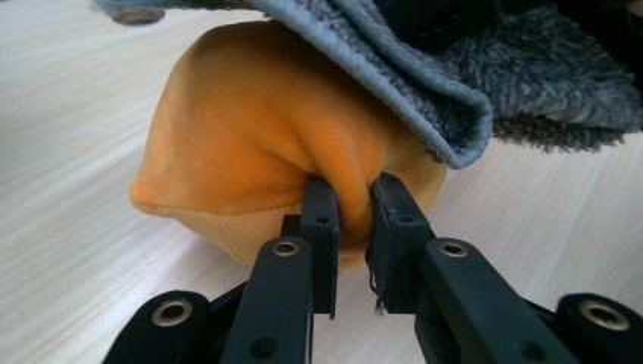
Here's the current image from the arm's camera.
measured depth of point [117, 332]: 15.3 centimeters
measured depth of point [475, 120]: 9.6 centimeters
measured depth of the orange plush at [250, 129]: 9.5 centimeters
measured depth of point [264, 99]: 9.2 centimeters
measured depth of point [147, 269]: 17.2 centimeters
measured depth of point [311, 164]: 9.6 centimeters
